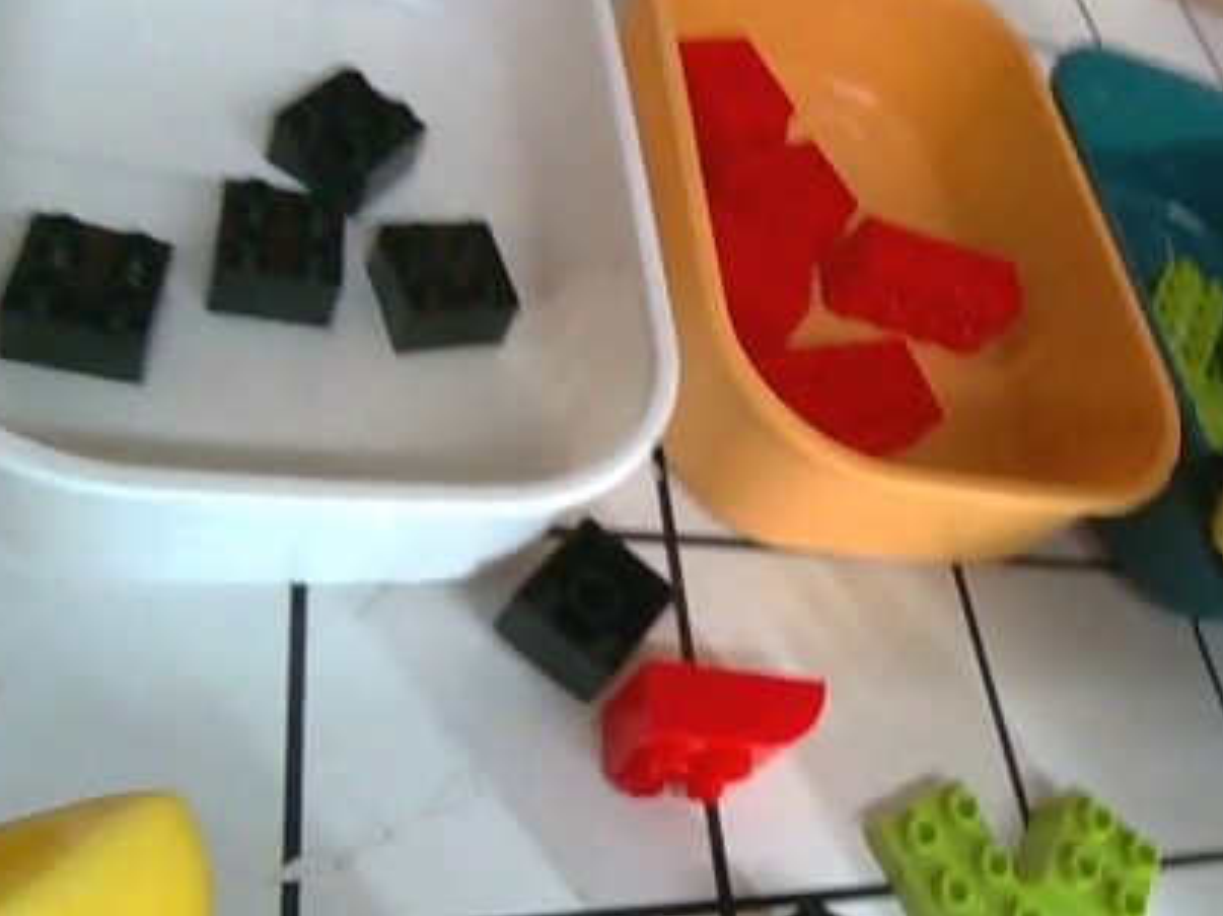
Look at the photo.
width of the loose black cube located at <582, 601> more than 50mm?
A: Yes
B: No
B

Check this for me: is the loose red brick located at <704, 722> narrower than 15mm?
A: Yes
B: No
B

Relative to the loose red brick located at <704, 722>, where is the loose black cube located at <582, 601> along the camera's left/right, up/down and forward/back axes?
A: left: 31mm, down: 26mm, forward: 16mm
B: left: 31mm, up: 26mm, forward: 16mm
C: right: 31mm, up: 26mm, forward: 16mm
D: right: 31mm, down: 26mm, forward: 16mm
B

